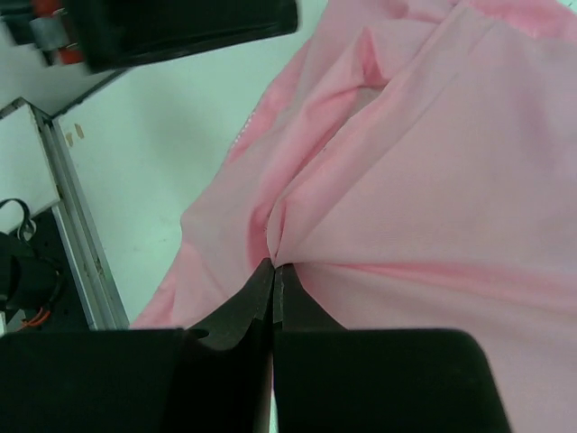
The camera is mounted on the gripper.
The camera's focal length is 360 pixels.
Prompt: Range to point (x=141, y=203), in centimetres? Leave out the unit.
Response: 45.7

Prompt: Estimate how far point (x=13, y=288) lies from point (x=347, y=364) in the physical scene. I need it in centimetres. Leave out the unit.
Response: 47.3

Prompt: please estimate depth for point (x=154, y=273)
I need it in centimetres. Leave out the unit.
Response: 42.0

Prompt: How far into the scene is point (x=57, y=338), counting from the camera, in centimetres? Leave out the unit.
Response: 3.5

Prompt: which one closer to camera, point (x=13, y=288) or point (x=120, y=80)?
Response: point (x=13, y=288)

